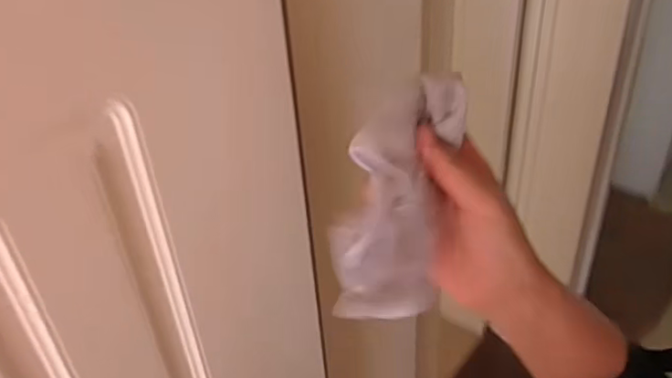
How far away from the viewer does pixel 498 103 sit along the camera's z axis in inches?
61.58

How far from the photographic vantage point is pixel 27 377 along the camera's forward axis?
0.305 meters

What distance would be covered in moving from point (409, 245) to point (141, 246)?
0.501ft

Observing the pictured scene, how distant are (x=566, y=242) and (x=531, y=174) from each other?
0.220 meters

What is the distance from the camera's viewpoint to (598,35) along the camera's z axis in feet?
4.460

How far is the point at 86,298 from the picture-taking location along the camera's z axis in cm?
36.1

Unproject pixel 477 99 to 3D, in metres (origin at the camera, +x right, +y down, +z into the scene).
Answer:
(0.379, -0.240, 1.590)

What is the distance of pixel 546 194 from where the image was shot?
64.71 inches

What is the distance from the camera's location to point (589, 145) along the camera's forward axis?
1.498m

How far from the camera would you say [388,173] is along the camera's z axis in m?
0.324

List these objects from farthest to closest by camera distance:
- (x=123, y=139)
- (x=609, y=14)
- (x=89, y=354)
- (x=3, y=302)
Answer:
1. (x=609, y=14)
2. (x=89, y=354)
3. (x=123, y=139)
4. (x=3, y=302)

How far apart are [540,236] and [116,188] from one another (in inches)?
63.17

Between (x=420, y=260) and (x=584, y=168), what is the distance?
4.427 ft

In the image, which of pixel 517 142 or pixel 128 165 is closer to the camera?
pixel 128 165

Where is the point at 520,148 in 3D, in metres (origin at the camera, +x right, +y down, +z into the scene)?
(0.504, -0.111, 1.623)

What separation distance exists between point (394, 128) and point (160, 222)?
0.477 feet

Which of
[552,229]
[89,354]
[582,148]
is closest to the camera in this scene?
[89,354]

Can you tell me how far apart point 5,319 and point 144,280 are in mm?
82

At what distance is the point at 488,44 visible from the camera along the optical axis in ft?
4.916

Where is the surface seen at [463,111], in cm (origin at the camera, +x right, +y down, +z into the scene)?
(7.5, -4.6, 35.2)

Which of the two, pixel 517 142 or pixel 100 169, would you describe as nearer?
pixel 100 169

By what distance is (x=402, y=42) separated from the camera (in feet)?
1.918

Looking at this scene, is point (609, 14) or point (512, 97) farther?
point (512, 97)
